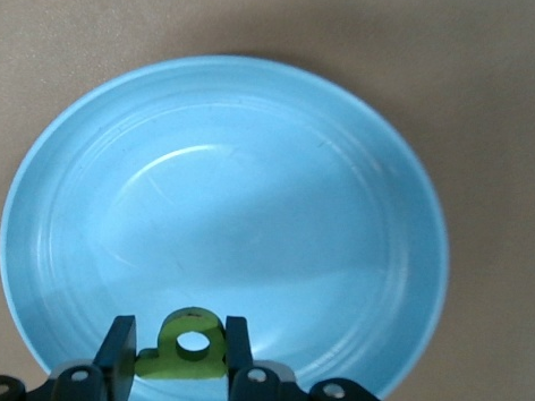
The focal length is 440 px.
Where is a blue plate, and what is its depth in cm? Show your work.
Pixel: (229, 186)
Edges: (6, 203), (444, 236)
Size in pixels = sqrt((444 - 6)**2 + (236 - 203)**2) = 439 px
True size ~ 18.6 cm
Depth = focal length * true size / size in pixels = 440 * 18.6 / 439 = 18.6 cm
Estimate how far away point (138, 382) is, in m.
0.237
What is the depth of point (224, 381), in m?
0.234
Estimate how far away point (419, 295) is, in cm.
19.7
